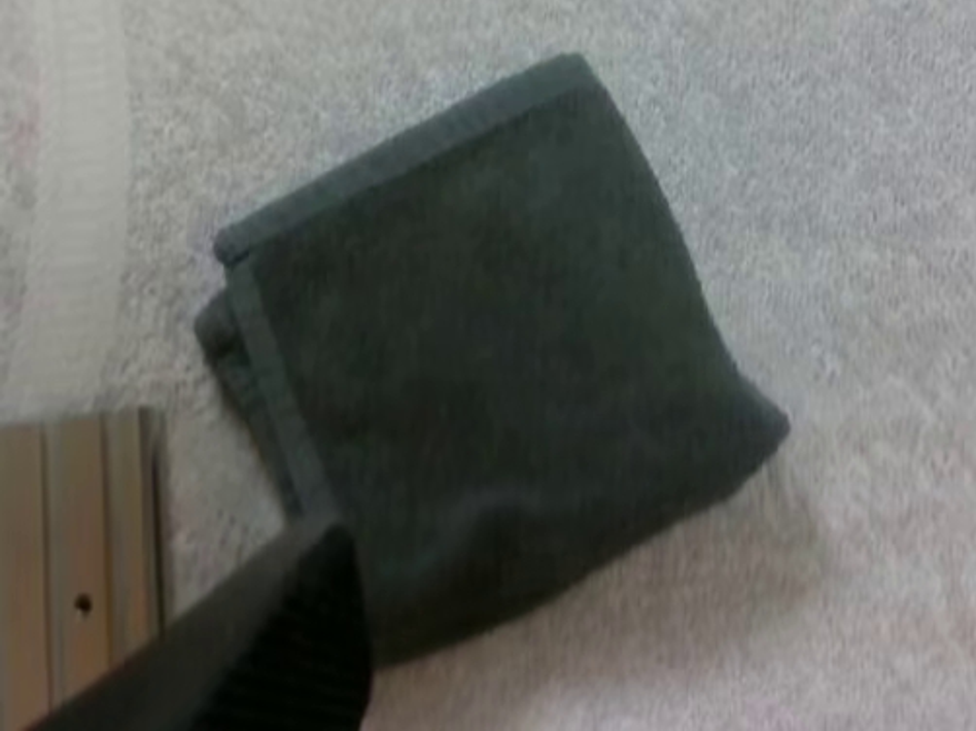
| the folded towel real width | 5.5 inches |
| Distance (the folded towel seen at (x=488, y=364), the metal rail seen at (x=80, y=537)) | 5.4 inches |
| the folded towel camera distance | 14.1 inches |
